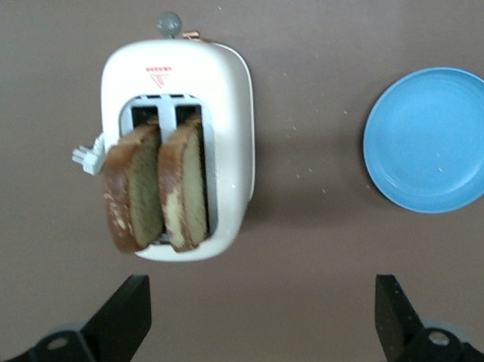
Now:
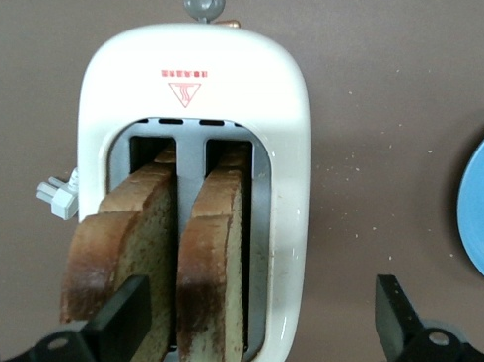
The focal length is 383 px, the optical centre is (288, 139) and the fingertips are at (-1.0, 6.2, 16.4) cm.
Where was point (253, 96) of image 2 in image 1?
[199, 79]
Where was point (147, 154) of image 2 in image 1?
[142, 118]
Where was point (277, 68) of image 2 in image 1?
[211, 62]
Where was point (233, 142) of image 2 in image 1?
[190, 106]
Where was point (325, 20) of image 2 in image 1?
[263, 24]
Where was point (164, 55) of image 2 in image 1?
[146, 59]
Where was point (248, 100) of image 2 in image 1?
[196, 82]
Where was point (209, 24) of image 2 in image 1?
[173, 38]
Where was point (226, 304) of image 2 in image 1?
[183, 183]
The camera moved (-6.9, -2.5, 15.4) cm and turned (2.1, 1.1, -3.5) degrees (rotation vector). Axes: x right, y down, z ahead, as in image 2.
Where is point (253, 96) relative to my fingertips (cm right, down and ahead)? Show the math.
Same point in image 1: (199, 79)
Lens distortion: small
Without the rotation = (199, 79) rotated by (-2.1, -1.1, 3.5) degrees = (195, 88)
Disparity in x = 195 − 253 = -58 px
Pixels from centre = 195 − 288 = -93 px
Depth = (focal length × move right − pixels from centre × move ahead) ÷ disparity = (383 × (-6.9) − (-93) × 15.4) ÷ (-58) = (-2642.7 − (-1432.2)) ÷ (-58) = -1210.5 ÷ (-58) = 20.9 cm
Right of the camera = (x − centre x) × depth ÷ focal length = (253 − 288) × 20.9 ÷ 383 = -1.9 cm
Down from the camera = (y − centre y) × depth ÷ focal length = (96 − 139) × 20.9 ÷ 383 = -2.3 cm
From the fingertips = (right, down, depth) − fingertips = (-1.9, -2.3, 20.9) − (-1.0, 6.2, 16.4) = (-0.9, -8.5, 4.5) cm
Between the fingers? no
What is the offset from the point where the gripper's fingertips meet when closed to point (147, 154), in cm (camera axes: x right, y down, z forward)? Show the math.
Same point in image 1: (142, 118)
Lens distortion: small
Without the rotation = (142, 118) rotated by (-2.1, -1.1, 3.5) degrees = (135, 123)
Disparity in y = 123 − 154 = -31 px
Pixels from centre = 123 − 139 = -16 px
Depth = (focal length × move down − pixels from centre × move ahead) ÷ disparity = (383 × (-2.5) − (-16) × 15.4) ÷ (-31) = (-957.5 − (-246.4)) ÷ (-31) = -711.1 ÷ (-31) = 22.9 cm
Right of the camera = (x − centre x) × depth ÷ focal length = (147 − 288) × 22.9 ÷ 383 = -8.4 cm
Down from the camera = (y − centre y) × depth ÷ focal length = (154 − 139) × 22.9 ÷ 383 = 0.9 cm
From the fingertips = (right, down, depth) − fingertips = (-8.4, 0.9, 22.9) − (-1.0, 6.2, 16.4) = (-7.4, -5.3, 6.5) cm
Between the fingers? no
